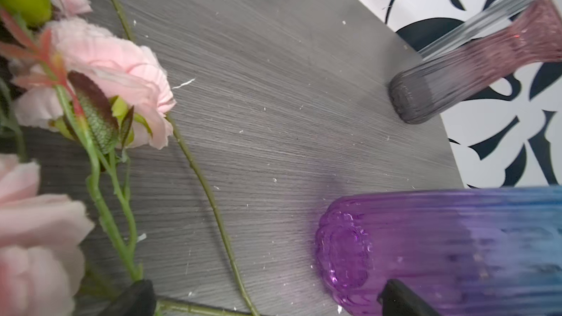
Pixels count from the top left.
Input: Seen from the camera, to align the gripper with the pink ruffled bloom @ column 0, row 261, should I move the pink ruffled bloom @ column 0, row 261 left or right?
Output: right
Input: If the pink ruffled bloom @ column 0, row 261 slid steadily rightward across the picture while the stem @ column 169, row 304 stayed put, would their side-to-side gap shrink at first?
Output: yes
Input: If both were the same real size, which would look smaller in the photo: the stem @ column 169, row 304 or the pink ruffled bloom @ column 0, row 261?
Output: the stem
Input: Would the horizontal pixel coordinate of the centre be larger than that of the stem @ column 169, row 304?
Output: yes
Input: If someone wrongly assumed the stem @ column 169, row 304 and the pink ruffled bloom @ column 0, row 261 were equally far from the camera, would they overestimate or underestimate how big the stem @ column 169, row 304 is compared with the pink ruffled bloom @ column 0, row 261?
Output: underestimate
